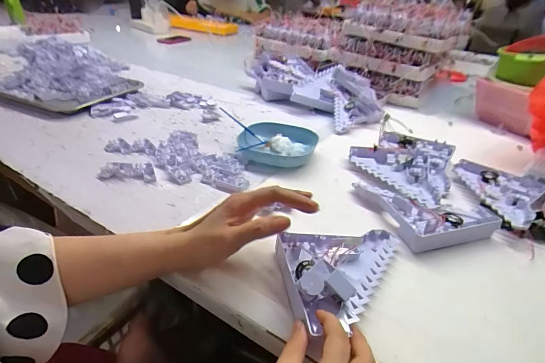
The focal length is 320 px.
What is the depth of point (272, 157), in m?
0.589
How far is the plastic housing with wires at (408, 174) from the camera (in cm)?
56.9
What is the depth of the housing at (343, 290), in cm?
34.1
